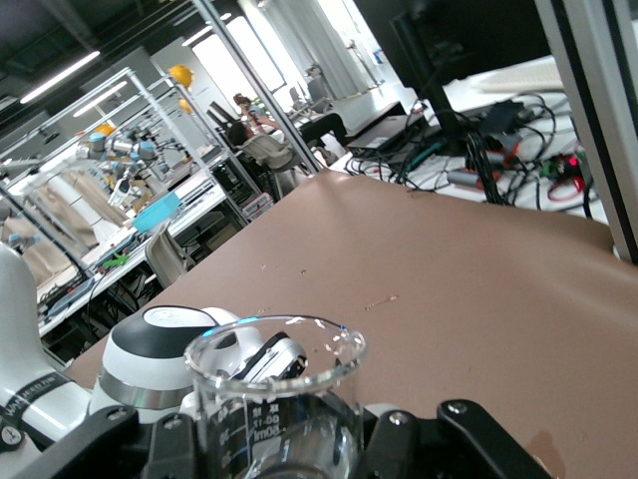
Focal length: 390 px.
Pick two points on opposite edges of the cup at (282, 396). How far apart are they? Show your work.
True size ~ 4.6 cm
Edge pixels: (196, 395), (357, 397)
Size in pixels = sqrt((357 - 196)**2 + (397 - 395)**2) = 161 px
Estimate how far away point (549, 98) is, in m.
0.85
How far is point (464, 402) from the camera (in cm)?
10.5
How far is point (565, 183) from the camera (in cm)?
58.7
